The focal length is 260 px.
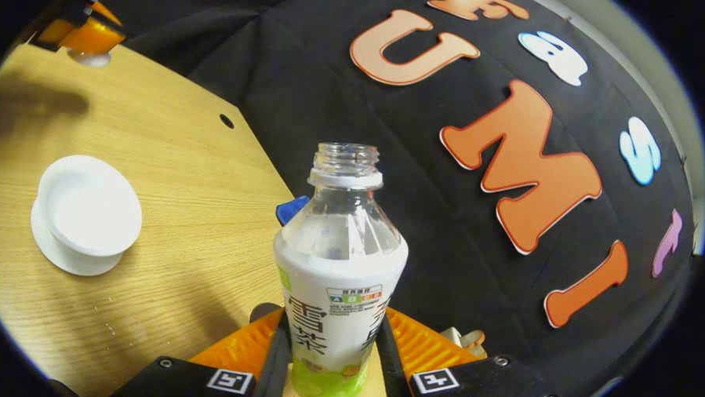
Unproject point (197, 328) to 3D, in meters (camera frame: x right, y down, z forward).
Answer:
(-0.144, 0.141, 0.176)

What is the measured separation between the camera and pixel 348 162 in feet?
0.305

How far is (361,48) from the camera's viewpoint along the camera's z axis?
553 millimetres

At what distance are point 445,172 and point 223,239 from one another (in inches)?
17.12

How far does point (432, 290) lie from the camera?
0.502m

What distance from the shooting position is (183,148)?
1.117 feet

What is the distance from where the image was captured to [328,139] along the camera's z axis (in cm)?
58.8

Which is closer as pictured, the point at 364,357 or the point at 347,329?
the point at 347,329

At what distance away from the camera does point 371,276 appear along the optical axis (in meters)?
0.083

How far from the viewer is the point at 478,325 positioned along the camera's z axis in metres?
0.452

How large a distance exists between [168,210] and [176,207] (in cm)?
1.4

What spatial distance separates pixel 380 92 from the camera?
0.547 m

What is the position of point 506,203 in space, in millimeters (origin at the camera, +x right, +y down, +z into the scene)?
(319, 11, 451)

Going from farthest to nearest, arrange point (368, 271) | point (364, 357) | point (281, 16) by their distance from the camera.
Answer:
point (281, 16)
point (364, 357)
point (368, 271)

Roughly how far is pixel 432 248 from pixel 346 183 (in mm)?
465

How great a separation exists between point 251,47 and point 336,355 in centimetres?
82.5

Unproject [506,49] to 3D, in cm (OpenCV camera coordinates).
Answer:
(43.0, -45.4, 46.9)

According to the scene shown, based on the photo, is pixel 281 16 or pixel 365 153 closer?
pixel 365 153

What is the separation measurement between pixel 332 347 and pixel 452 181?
1.528 ft

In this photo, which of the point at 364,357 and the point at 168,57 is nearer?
the point at 364,357

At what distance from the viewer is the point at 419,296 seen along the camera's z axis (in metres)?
0.513

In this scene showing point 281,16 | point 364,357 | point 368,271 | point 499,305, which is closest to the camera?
point 368,271

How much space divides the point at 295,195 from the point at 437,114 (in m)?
0.403
